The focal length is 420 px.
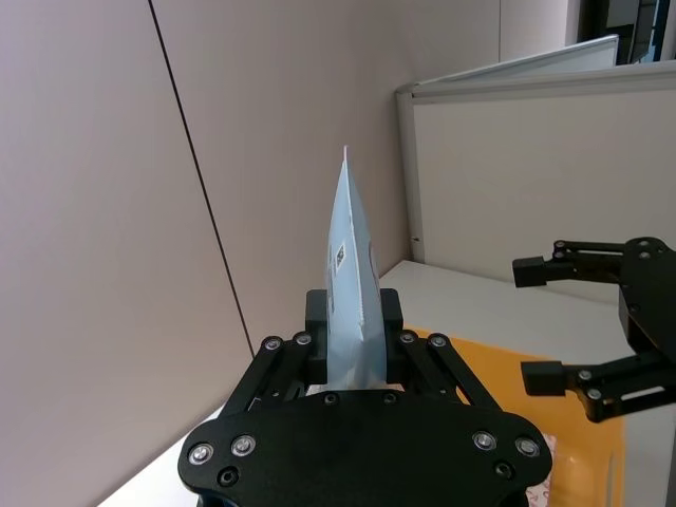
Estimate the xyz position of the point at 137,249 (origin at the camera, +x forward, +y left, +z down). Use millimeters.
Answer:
(462, 222, -6)

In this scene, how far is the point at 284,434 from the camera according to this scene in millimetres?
108

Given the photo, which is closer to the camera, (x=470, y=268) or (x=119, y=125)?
(x=119, y=125)

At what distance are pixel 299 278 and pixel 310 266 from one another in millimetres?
28

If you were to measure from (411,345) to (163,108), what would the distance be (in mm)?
402

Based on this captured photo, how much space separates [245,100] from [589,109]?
47.4 cm

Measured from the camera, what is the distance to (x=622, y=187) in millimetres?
598

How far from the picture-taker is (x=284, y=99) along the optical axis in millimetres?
560

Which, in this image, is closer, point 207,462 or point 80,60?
point 207,462

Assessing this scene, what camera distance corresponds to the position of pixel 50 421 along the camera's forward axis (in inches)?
17.06

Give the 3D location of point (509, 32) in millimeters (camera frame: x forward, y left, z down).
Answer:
(1067, -449, -578)

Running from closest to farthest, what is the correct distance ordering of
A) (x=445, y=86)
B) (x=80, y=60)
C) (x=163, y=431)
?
1. (x=80, y=60)
2. (x=163, y=431)
3. (x=445, y=86)

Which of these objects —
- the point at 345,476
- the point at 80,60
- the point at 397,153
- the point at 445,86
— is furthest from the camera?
the point at 397,153

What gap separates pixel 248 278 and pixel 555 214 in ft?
1.648

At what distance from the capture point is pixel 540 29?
122.6 centimetres

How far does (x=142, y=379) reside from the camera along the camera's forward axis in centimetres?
51.5

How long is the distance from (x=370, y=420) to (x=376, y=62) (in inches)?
26.98

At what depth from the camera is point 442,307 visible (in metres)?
0.738

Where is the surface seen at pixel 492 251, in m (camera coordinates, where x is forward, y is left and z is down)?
(0.785, -0.295, -0.006)

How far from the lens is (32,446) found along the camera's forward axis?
1.392 ft

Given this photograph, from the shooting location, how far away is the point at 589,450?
1.327 ft

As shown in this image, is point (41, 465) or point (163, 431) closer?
point (41, 465)

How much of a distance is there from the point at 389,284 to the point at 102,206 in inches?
21.69
